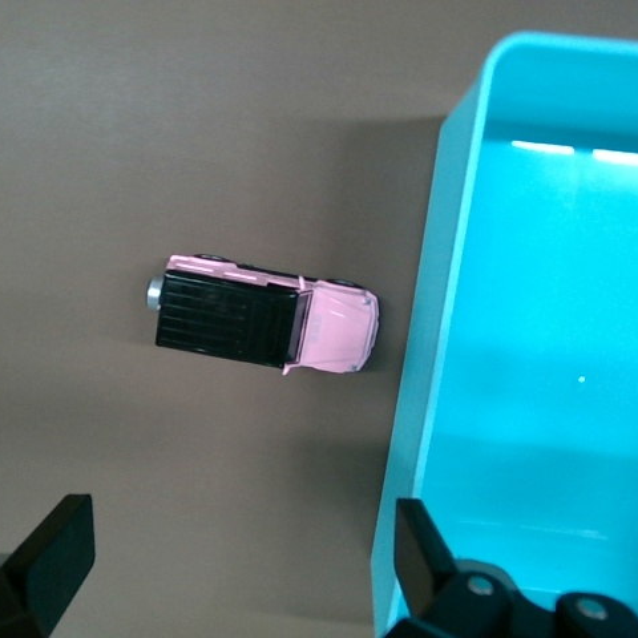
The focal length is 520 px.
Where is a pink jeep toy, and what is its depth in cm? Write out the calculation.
Pixel: (223, 309)
Edge pixels: (148, 295), (374, 338)
Apparent size = √((374 − 148)² + (338 − 295)²) = 230 px
Physical size ≈ 12.9 cm
Depth = focal length × physical size / apparent size = 520 × 12.9 / 230 = 29.2 cm
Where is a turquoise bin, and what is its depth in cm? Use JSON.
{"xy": [549, 435], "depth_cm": 32.4}
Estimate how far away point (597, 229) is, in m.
0.30
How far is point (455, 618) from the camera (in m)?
0.09
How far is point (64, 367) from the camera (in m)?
0.33
